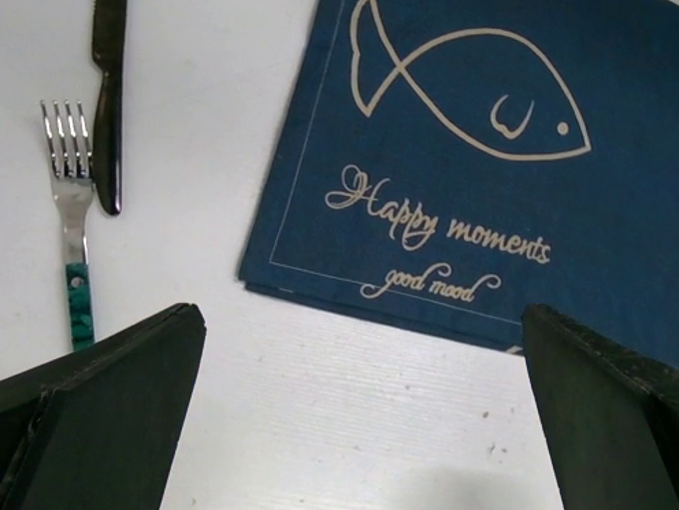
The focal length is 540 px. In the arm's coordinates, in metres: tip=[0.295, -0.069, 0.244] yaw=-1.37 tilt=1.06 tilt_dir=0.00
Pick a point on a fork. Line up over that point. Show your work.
Fork: at (69, 155)
Where the gripper would land: (259, 323)
Error right in the image ~ -0.123 m
Error up in the image ~ 0.106 m
Image right, in the arm's axes = (cos(yaw), sin(yaw)) = (cos(-1.37), sin(-1.37)) = (0.199, -0.980)
Image up, in the arm's axes = (-sin(yaw), cos(yaw)) = (0.980, 0.199)
Move = error right * image right + error up * image up = -0.123 * (0.199, -0.980) + 0.106 * (0.980, 0.199) = (0.079, 0.142) m
Goal = tip + move = (0.295, -0.069) + (0.079, 0.142) = (0.374, 0.073) m
Length of the move = sqrt(0.079**2 + 0.142**2) = 0.162 m
Lined up before the move (within 0.02 m)? 0.162 >= 0.02, so no
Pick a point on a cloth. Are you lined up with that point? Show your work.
Cloth: at (516, 130)
Where the gripper would land: (259, 323)
Error right in the image ~ 0.207 m
Error up in the image ~ 0.159 m
Image right, in the arm's axes = (cos(yaw), sin(yaw)) = (cos(-1.37), sin(-1.37)) = (0.199, -0.980)
Image up, in the arm's axes = (-sin(yaw), cos(yaw)) = (0.980, 0.199)
Move = error right * image right + error up * image up = 0.207 * (0.199, -0.980) + 0.159 * (0.980, 0.199) = (0.197, -0.171) m
Goal = tip + move = (0.295, -0.069) + (0.197, -0.171) = (0.492, -0.240) m
Length of the move = sqrt(0.197**2 + (-0.171)**2) = 0.261 m
Lined up (within 0.02 m)? 0.261 >= 0.02, so no
